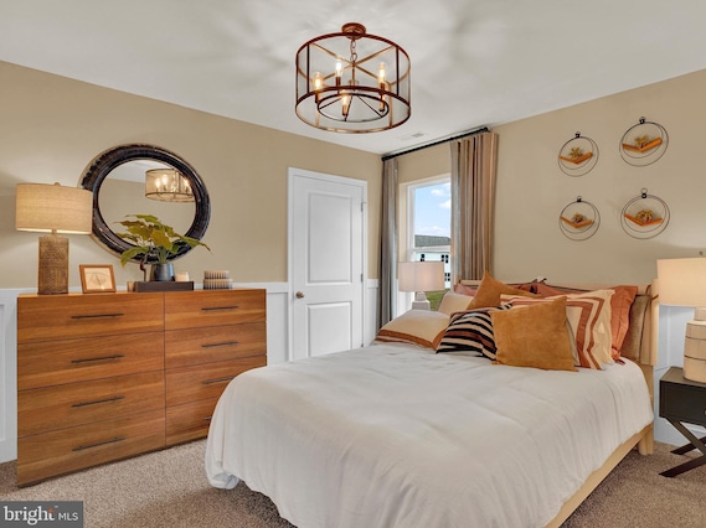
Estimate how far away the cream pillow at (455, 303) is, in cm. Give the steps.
Opposite edges: (441, 298), (466, 308)
Real size ≈ 19.8 cm
Apparent size = sqrt((466 - 441)^2 + (308 - 298)^2) = 27 px
Focal length ≈ 420 px
Depth = focal length * real size / apparent size = 420 * 19.8 / 27 = 308.0 cm
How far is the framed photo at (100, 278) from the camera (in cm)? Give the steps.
Opposite edges: (80, 279), (115, 279)
Real size ≈ 22.3 cm
Apparent size = 115 - 80 = 35 px
Depth = focal length * real size / apparent size = 420 * 22.3 / 35 = 267.6 cm
